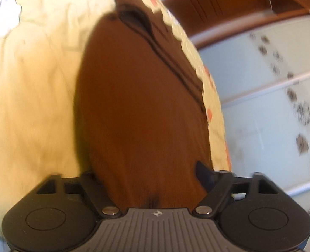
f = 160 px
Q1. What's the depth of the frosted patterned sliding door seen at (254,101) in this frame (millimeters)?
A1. 1022 mm or so.

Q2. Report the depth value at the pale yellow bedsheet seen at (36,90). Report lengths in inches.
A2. It's about 3.8 in away.

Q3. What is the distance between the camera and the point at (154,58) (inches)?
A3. Close to 10.9 in.

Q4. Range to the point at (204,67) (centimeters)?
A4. It's 87.0 cm away.

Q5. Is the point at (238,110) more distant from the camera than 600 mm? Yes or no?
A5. yes

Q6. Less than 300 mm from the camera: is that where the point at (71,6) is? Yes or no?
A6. yes

